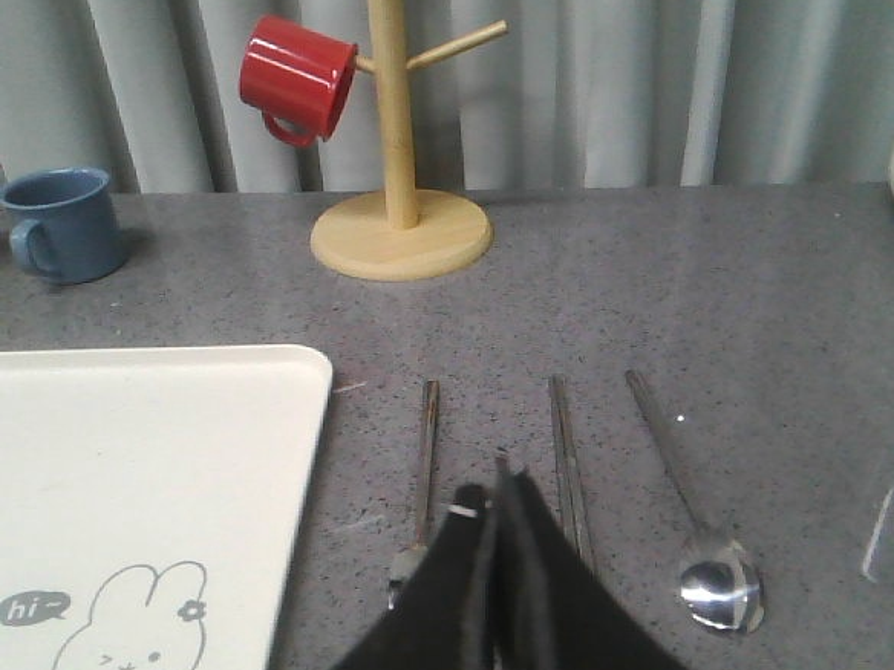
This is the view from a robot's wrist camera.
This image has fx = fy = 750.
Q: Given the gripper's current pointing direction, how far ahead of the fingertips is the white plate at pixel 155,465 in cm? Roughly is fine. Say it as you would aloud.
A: twenty-six centimetres
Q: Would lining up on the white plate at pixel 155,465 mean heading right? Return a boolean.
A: false
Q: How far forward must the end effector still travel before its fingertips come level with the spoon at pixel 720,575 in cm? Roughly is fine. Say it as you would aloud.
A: nineteen centimetres
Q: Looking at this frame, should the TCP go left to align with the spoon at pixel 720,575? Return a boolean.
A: false
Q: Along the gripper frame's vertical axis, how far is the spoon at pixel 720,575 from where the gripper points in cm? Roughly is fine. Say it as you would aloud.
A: fifteen centimetres down
